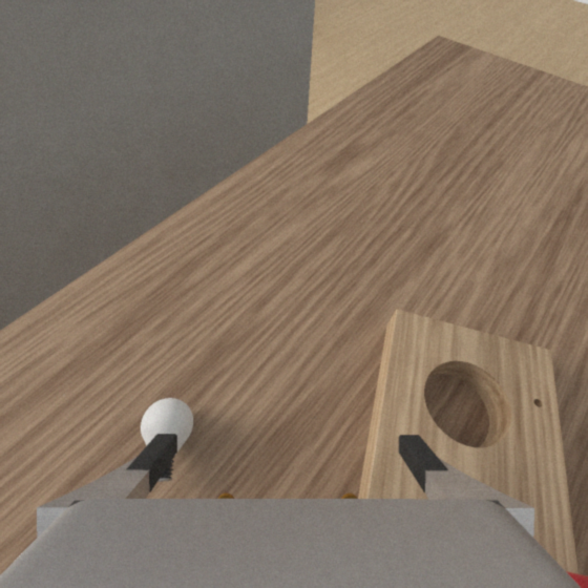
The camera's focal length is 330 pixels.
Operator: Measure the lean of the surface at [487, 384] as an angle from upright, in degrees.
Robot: roughly 0°
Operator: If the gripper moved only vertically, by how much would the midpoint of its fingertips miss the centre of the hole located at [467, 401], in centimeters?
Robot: roughly 10.3 centimeters
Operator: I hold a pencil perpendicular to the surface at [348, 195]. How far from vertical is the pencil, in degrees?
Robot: roughly 0°
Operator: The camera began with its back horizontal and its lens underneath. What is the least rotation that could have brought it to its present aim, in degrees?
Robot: roughly 32°
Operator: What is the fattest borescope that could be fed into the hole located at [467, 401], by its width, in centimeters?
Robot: roughly 4.7 centimeters
